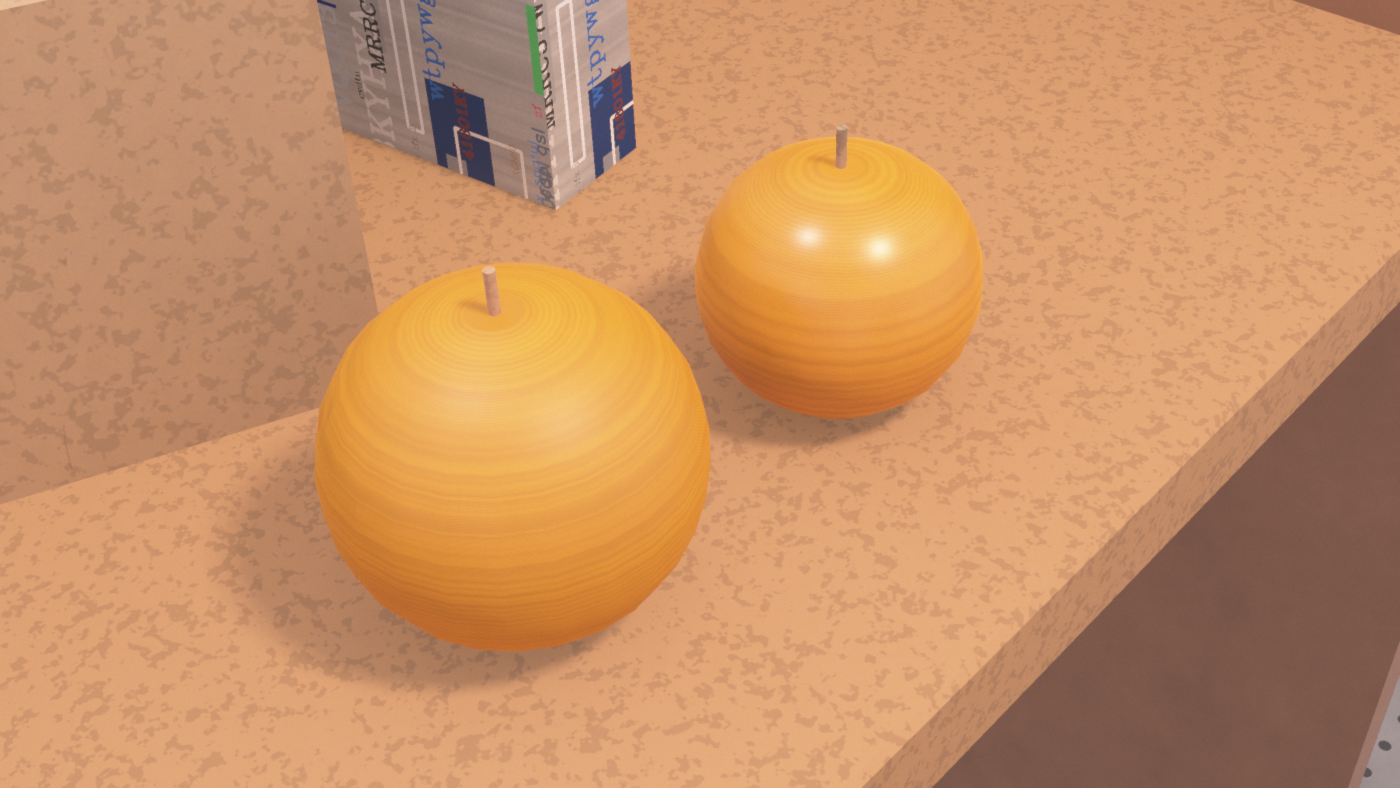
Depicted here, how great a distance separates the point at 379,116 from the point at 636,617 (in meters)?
0.210

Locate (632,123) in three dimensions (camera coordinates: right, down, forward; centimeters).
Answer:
(-2.0, -8.0, 50.3)

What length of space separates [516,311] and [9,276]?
0.397 feet

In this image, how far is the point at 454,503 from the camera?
31.4cm

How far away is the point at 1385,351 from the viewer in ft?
2.006

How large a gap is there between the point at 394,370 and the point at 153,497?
109mm

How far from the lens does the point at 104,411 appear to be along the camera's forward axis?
0.398 m

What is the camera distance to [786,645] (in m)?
0.360

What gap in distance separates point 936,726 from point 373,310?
0.168 meters

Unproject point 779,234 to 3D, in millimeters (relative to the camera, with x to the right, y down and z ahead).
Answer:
(18, -35, 377)

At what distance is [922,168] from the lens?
39.2 centimetres

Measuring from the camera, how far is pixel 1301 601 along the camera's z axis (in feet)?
2.301

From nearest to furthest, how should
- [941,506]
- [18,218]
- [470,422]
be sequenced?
[470,422] < [18,218] < [941,506]

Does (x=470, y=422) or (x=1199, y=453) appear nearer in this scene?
(x=470, y=422)

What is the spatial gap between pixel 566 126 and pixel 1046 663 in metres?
0.200

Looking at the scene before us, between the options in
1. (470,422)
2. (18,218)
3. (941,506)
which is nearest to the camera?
(470,422)

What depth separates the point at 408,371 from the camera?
322 mm

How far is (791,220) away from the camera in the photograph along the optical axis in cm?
37.7

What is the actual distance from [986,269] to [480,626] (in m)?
0.193

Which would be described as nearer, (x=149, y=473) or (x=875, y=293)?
(x=875, y=293)

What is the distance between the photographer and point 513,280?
0.338 metres

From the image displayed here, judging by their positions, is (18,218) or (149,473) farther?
(149,473)

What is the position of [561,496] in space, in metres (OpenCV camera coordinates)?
(-0.026, 0.019, 0.315)
